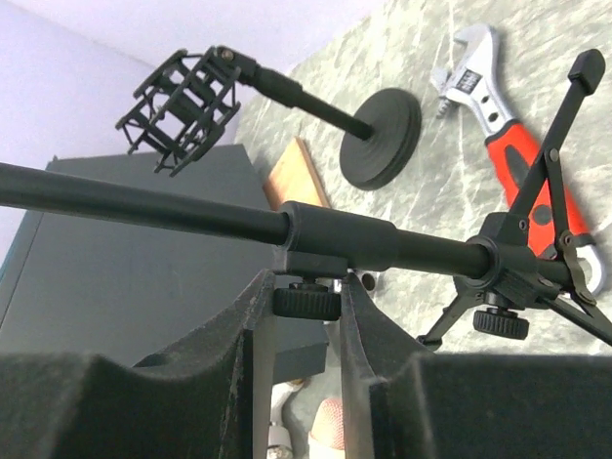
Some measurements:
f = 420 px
Guess how far the spot at pixel (175, 223) is from the lens. Give it in millimetres. Number only.
Answer: 121
Guess how far the spot at pixel (117, 187) is from the lens. Give it in millimetres. Number only.
Answer: 117
Guess how far the spot at pixel (272, 314) is from the lens. Give it in millimetres. Number only.
Answer: 126
Guess how far the spot at pixel (509, 181) is from the lens. Give it in millimetres. Number only.
Answer: 283
Guess how far the spot at pixel (549, 71) is from the lens. Give it in millimetres. Number only.
Answer: 295
